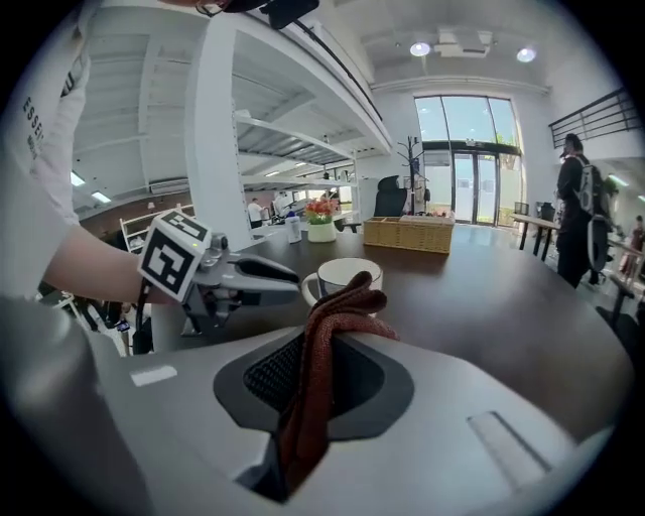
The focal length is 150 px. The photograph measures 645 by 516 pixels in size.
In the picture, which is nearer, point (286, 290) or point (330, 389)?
point (330, 389)

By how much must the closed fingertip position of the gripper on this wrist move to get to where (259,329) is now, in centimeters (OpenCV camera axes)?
(-9.1, 6.8, 11.0)

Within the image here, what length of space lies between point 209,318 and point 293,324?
0.399 feet

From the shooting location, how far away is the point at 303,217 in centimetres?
152.7

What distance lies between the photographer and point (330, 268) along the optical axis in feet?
0.622

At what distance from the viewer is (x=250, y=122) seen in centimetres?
79.6

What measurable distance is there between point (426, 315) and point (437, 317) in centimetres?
1.8

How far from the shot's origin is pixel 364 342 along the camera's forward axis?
7.8cm

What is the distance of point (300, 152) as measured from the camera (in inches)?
65.92

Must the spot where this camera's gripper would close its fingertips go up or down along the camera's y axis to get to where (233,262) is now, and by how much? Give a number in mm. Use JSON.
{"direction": "up", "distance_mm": 40}

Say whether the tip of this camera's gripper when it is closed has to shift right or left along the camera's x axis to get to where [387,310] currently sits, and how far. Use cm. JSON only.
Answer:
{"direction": "right", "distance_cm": 11.7}

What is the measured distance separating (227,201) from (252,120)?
65.6cm

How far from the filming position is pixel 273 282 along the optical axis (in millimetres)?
181

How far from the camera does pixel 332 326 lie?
0.093m

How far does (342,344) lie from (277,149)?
190.0 cm

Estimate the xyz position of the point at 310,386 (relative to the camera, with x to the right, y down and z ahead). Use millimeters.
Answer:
(-7, 88, 81)

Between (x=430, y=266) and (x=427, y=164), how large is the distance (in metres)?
5.274

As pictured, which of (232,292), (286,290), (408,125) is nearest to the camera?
(232,292)

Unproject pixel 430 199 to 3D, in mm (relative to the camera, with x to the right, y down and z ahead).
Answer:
(3412, -1682, 3976)

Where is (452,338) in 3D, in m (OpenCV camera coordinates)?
(0.179, 0.117, 0.153)

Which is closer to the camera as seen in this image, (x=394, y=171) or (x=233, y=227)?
(x=233, y=227)

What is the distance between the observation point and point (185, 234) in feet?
0.403

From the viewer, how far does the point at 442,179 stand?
3.624 meters

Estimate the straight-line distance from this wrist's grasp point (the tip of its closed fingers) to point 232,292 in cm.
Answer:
10.2

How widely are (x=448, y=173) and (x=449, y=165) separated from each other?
253 millimetres

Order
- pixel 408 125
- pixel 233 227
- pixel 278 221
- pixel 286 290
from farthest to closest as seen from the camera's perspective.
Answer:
pixel 408 125 > pixel 278 221 > pixel 233 227 > pixel 286 290

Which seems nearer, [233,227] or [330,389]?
[330,389]
